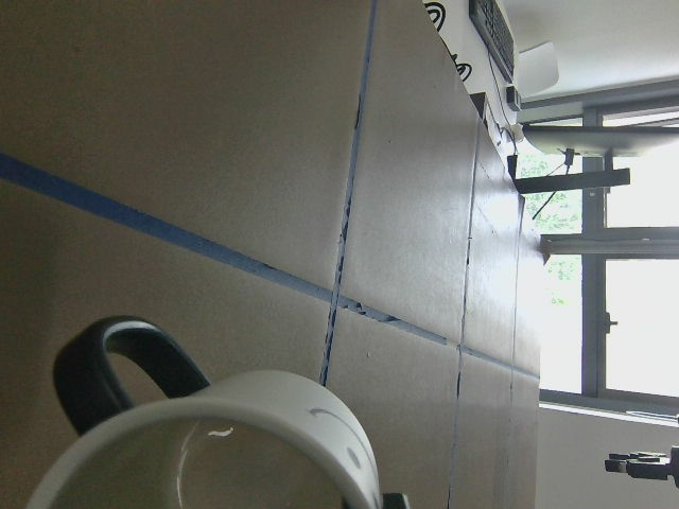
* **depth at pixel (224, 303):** 0.317m
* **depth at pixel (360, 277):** 0.474m
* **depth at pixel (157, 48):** 0.271m
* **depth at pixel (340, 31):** 0.438m
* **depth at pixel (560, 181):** 1.187m
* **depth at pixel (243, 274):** 0.333m
